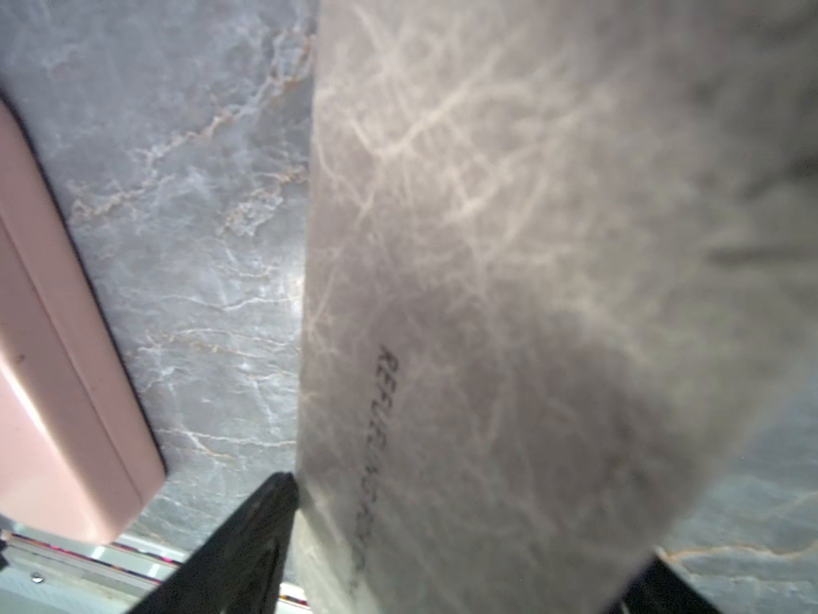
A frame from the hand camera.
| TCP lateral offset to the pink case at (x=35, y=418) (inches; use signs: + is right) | -5.0 |
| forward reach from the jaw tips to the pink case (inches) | 0.8 |
